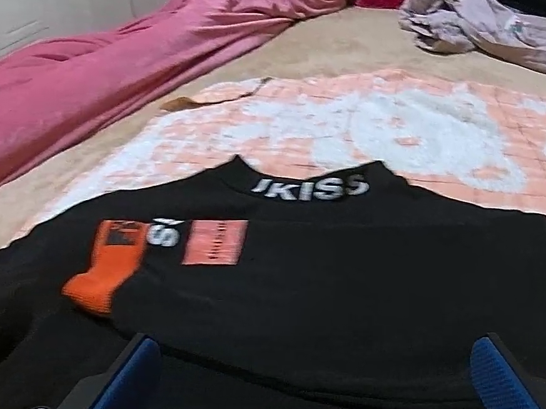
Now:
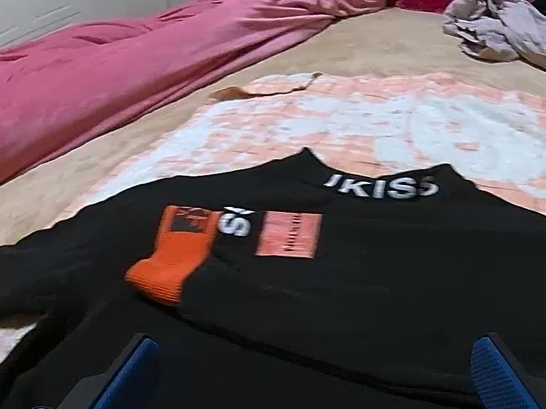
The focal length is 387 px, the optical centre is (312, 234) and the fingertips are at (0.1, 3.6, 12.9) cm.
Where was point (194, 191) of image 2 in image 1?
[130, 204]
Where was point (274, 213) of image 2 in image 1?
[201, 222]
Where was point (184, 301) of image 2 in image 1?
[115, 313]
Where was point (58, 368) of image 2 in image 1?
[10, 379]
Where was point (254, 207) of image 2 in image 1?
[183, 217]
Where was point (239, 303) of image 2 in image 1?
[161, 312]
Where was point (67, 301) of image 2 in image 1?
[14, 317]
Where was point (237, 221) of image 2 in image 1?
[165, 231]
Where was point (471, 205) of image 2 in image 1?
[400, 201]
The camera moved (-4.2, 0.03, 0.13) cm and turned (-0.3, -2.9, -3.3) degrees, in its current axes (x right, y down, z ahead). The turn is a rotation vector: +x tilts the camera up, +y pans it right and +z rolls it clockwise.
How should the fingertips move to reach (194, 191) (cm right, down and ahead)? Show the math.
Match in image 1: (130, 204)
Lens distortion: too large to triangulate
Depth by eye ≈ 33.1 cm
Right of the camera ≈ -10.5 cm
Down from the camera ≈ -3.9 cm
From the fingertips = (right, down, depth) − fingertips = (-10.5, -3.9, 33.1) − (0.1, 3.6, 12.9) = (-10.6, -7.5, 20.2) cm
Between the fingers? no
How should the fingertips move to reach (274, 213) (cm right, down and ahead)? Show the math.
Match in image 1: (201, 222)
Lens distortion: too large to triangulate
Depth by eye ≈ 30.0 cm
Right of the camera = (x − centre x) × depth / focal length = (274 − 312) × 30.0 / 387 = -2.9 cm
Down from the camera = (y − centre y) × depth / focal length = (213 − 234) × 30.0 / 387 = -1.6 cm
From the fingertips = (right, down, depth) − fingertips = (-2.9, -1.6, 30.0) − (0.1, 3.6, 12.9) = (-3.0, -5.2, 17.1) cm
Between the fingers? no
